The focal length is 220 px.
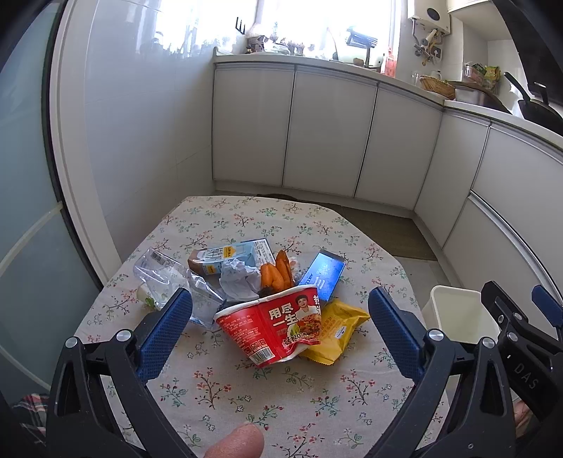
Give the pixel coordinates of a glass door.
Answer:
(25, 211)

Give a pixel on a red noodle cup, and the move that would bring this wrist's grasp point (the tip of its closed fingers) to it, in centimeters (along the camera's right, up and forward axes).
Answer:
(273, 326), offset (-1.0, -8.9, 13.3)

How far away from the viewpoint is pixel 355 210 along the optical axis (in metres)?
1.193

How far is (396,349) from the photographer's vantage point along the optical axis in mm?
74

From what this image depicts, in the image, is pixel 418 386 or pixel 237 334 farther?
pixel 237 334

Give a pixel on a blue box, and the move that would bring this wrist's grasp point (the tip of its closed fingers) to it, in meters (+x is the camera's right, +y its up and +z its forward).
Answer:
[322,275], offset (0.069, -0.039, 0.223)

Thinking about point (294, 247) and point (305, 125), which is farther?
point (305, 125)

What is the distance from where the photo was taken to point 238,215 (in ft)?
1.746

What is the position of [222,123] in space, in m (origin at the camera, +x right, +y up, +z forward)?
(-0.297, 0.540, 0.978)

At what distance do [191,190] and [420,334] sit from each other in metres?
1.003

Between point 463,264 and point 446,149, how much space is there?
0.561 meters

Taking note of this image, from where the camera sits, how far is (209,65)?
761 millimetres

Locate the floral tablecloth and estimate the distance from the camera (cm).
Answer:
(246, 388), 22.3 cm

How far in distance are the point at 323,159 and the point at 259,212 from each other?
63.4cm

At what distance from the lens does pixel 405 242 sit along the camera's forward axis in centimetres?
98.2

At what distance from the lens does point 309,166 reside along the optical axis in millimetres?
1068

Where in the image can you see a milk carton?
[229, 255]

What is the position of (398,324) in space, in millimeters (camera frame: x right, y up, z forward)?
(49, -39, 76)

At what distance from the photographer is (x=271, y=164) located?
108.4 centimetres

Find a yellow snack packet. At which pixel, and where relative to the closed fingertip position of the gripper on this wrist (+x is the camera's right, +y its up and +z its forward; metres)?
(336,328), offset (0.084, -0.112, 0.168)

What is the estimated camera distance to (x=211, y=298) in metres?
0.288

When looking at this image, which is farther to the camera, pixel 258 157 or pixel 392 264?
pixel 258 157

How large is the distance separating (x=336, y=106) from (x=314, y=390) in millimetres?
1045
